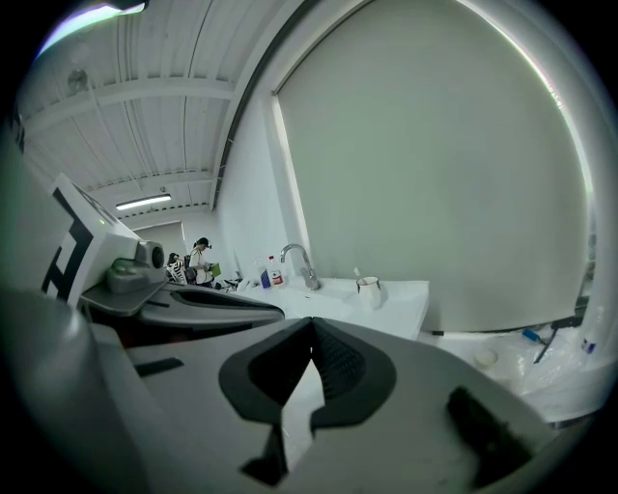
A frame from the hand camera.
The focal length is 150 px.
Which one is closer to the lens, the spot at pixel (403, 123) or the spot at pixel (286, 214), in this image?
The spot at pixel (403, 123), by the look of it.
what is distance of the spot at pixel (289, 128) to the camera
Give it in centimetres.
Its depth is about 98.8 cm.
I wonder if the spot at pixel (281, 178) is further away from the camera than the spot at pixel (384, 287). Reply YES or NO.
YES.
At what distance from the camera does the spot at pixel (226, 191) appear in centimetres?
225.2 cm or so.
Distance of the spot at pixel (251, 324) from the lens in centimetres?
Maybe 8.6 cm.
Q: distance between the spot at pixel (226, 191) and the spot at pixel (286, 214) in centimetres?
Straight line: 195.1 cm.
